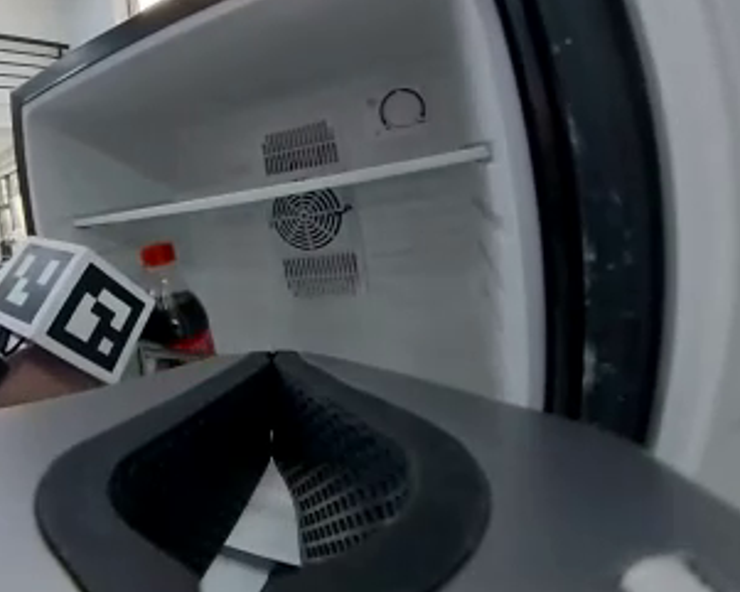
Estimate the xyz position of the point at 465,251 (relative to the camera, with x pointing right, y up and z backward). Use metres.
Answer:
(0.097, 0.042, -0.385)

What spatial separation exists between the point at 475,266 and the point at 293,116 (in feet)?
0.82

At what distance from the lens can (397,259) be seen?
406mm

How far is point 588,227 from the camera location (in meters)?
0.12

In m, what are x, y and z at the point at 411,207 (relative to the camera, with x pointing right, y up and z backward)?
(0.045, 0.088, -0.381)

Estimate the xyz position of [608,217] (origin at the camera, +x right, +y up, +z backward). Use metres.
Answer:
(0.076, 0.020, -0.113)

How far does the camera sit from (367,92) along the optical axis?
0.34 metres

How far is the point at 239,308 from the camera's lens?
46.6 centimetres

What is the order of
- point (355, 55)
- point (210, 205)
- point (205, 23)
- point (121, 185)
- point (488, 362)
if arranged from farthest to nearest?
point (488, 362), point (121, 185), point (355, 55), point (210, 205), point (205, 23)

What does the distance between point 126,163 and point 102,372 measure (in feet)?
0.87

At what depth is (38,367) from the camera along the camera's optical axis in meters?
0.17

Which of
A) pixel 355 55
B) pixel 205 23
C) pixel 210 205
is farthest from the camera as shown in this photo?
pixel 355 55

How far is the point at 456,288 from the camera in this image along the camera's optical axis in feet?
1.32

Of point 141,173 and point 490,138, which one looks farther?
point 141,173

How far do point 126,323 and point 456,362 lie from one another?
1.098 feet

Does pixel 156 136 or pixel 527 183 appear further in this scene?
pixel 156 136

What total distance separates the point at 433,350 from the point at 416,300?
0.195ft

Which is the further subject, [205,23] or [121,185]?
[121,185]

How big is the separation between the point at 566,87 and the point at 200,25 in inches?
7.73

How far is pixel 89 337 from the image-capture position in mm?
179

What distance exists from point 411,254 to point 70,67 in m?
0.37

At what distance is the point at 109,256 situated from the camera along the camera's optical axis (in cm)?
32.1

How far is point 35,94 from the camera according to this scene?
7.82 inches
